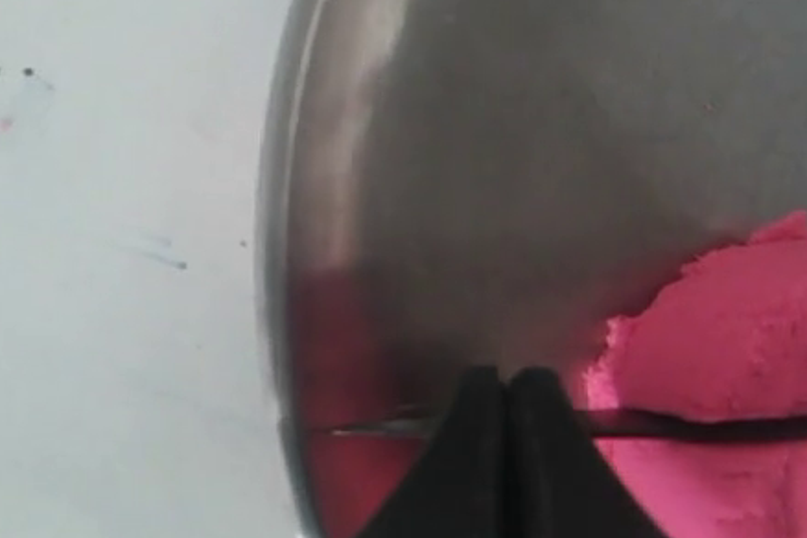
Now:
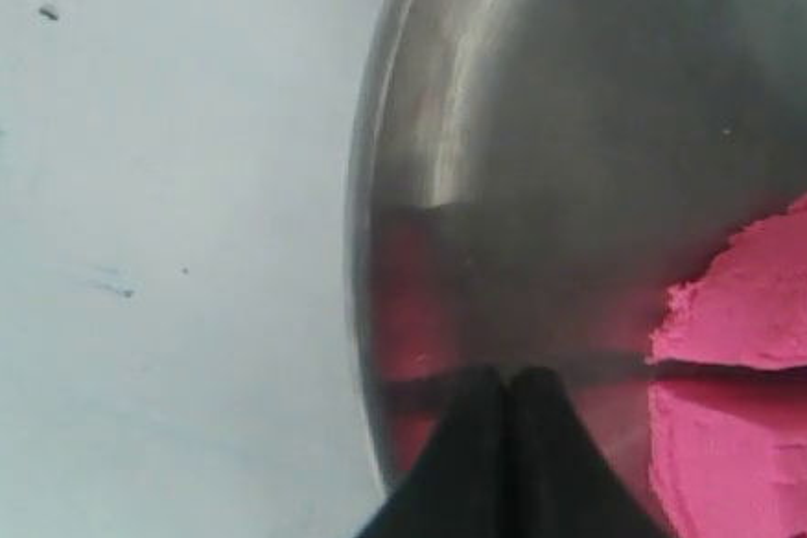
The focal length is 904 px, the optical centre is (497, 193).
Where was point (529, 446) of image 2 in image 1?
on the gripper
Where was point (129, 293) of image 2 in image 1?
[183, 266]
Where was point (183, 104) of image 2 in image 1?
[244, 63]
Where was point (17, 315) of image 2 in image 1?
[63, 285]
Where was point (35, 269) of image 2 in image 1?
[84, 236]
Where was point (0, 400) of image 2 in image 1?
[43, 376]
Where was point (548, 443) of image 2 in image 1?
on the gripper
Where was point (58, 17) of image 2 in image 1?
out of view
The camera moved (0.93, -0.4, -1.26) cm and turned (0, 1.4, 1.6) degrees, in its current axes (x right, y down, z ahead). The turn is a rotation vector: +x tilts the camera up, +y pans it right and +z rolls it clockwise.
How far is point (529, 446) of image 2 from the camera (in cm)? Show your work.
Same point in image 1: it moves with the camera, so can't triangulate
Depth ≈ 9.3 cm
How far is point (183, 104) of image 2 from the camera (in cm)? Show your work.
Same point in image 1: (244, 63)
Lens distortion: small
With the camera's turn undone = (244, 63) rotated by (0, -1.4, -1.6) degrees = (216, 70)
Shift in y = 70 - 104 = -34 px
Pixels from centre = 70 - 193 = -123 px
Depth = (focal length · move down - pixels from centre · move ahead) / shift = (904 · (-0.4) - (-123) · (-1.26)) / (-34) = (-361.6 - 154.98) / (-34) = -516.58 / (-34) = 15.2 cm
